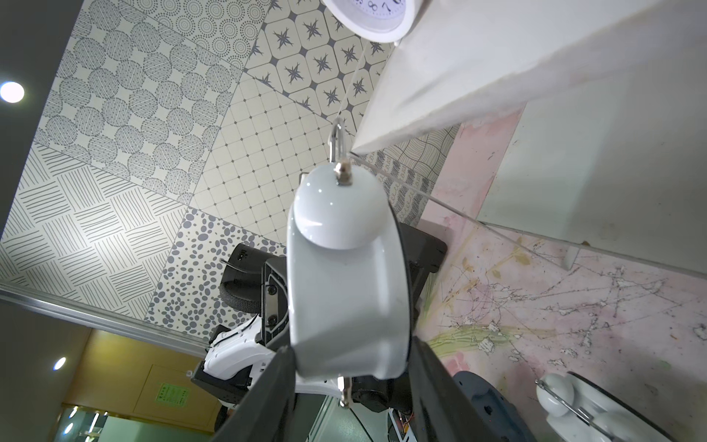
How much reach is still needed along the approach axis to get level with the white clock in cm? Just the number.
19

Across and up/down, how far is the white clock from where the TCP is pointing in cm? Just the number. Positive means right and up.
[2, 13]

